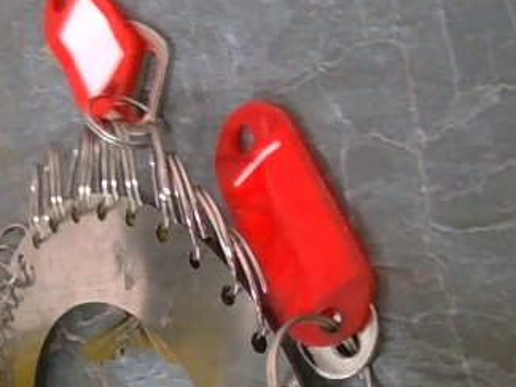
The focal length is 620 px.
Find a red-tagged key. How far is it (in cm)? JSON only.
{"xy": [282, 204], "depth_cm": 11.4}
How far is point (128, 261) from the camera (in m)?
0.151
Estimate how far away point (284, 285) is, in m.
0.117
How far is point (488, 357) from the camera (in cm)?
9.5
